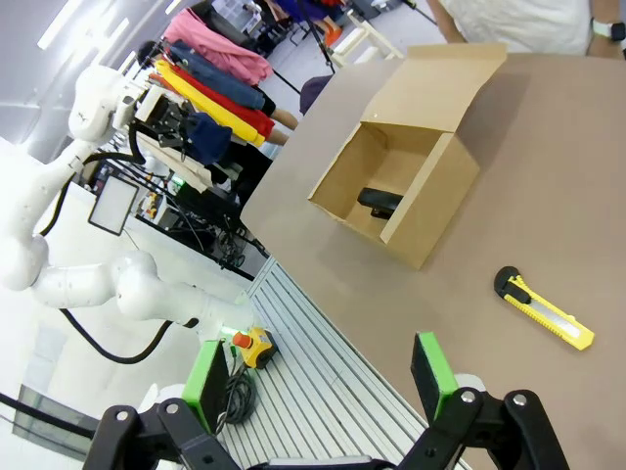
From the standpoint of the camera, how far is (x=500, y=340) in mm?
355

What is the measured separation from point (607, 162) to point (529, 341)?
0.245m

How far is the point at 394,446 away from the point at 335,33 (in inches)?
172.48

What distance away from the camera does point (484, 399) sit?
0.306 ft

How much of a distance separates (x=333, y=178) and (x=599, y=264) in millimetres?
467

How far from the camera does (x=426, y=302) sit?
458mm

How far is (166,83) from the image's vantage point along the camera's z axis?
5.449 feet

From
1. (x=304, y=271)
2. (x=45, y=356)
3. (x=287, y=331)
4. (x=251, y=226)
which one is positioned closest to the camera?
(x=304, y=271)

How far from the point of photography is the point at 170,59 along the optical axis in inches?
67.12

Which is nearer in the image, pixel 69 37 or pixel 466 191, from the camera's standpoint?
pixel 466 191

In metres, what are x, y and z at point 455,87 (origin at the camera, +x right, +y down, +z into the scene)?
(0.218, -0.238, 0.480)

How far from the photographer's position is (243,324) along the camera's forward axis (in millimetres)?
958

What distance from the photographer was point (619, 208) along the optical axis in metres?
0.295

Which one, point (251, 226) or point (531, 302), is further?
point (251, 226)

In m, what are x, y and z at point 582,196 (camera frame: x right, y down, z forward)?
(0.327, -0.056, 0.340)

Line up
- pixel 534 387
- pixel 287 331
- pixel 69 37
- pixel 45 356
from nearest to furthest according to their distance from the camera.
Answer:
1. pixel 534 387
2. pixel 287 331
3. pixel 45 356
4. pixel 69 37

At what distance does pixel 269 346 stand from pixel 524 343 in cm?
64.0

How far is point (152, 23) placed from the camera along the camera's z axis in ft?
16.866

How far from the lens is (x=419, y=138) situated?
0.539 meters

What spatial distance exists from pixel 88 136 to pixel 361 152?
601mm

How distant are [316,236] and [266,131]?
140.3 centimetres

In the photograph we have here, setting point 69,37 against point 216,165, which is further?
point 69,37

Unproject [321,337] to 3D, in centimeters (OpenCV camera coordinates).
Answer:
(1.7, 21.2, 77.3)
